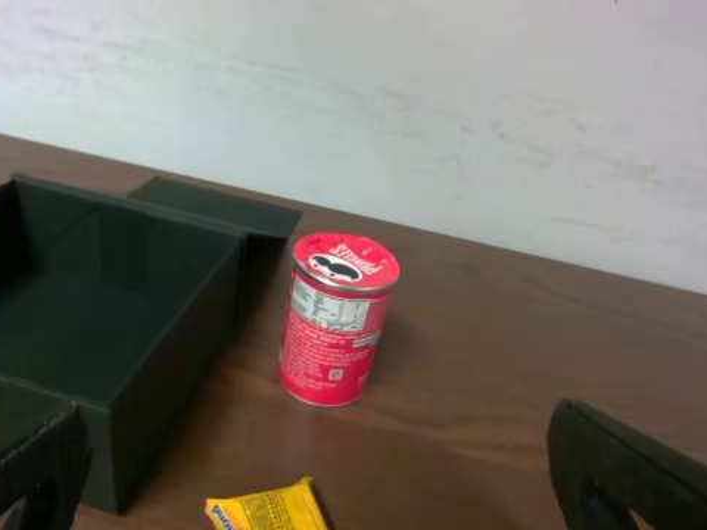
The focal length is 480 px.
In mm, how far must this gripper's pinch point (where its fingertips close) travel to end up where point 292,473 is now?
207

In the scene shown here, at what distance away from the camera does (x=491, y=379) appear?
0.397 meters

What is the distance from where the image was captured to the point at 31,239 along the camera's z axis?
0.378 metres

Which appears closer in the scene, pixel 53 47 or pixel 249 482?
pixel 249 482

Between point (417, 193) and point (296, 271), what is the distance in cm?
35.5

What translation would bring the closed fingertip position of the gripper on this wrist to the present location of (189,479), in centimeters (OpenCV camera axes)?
(-8.3, 8.6, 16.6)

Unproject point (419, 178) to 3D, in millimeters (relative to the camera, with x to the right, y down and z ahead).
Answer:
(82, -109, 615)

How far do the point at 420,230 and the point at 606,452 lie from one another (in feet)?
1.811

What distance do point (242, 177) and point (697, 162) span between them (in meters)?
0.543

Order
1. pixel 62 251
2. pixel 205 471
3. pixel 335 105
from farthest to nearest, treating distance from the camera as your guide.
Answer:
pixel 335 105
pixel 62 251
pixel 205 471

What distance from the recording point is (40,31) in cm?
58.9

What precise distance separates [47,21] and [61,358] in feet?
1.669

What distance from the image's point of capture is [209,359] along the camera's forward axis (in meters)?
0.330

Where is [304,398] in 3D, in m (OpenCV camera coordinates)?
(-0.035, 0.092, 0.330)

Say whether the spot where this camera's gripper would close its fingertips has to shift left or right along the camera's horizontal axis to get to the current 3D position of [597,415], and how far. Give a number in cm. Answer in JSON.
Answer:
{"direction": "right", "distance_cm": 5.1}

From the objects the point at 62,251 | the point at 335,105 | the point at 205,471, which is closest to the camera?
the point at 205,471

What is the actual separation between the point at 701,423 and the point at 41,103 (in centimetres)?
83.1

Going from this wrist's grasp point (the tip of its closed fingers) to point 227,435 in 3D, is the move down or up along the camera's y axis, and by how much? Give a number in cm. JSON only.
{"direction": "down", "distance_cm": 7.1}

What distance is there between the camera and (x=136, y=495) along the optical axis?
9.62 inches

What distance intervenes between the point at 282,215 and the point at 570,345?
33.9cm

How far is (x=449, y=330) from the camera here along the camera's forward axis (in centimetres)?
44.6

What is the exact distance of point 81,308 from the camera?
1.169 feet

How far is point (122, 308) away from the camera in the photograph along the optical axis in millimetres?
367

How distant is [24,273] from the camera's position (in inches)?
14.83

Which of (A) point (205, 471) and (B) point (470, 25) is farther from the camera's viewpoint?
(B) point (470, 25)

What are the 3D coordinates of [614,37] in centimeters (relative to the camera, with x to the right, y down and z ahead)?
(27.3, -23.9, 52.3)
